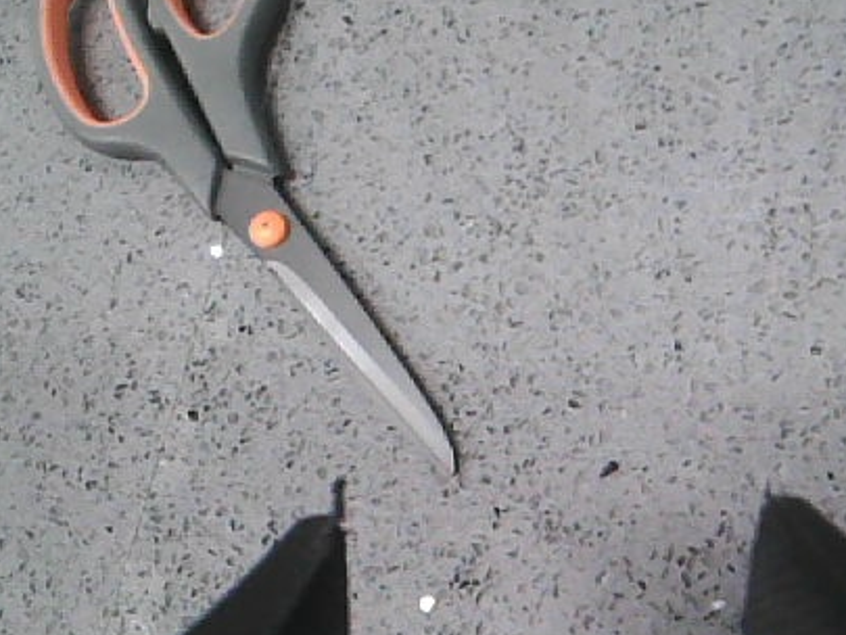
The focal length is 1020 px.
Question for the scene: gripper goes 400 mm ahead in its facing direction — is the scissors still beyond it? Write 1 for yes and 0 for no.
0

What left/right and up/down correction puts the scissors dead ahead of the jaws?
95 mm left; 20 mm up

